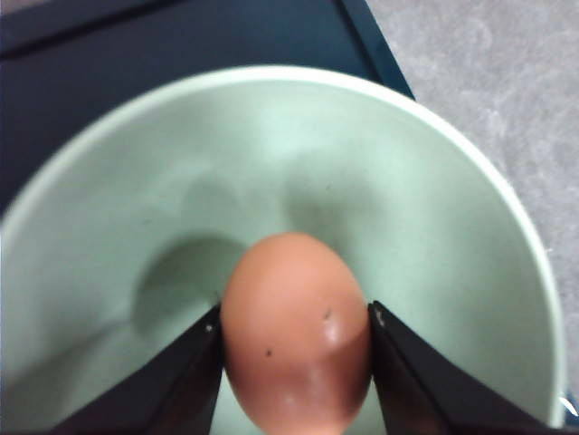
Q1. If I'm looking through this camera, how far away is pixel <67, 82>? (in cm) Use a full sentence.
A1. Pixel <67, 82> appears at a camera distance of 14.0 centimeters.

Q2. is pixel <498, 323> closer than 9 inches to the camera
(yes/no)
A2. Yes

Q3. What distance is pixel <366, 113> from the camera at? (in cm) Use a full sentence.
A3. The depth of pixel <366, 113> is 10.7 centimeters.

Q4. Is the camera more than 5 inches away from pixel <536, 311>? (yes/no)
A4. No

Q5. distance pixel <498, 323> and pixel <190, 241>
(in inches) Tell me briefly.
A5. Straight-line distance, pixel <498, 323> to pixel <190, 241>: 3.8 inches.

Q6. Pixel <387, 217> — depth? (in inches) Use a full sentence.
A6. Pixel <387, 217> lies at roughly 5.3 inches from the camera.

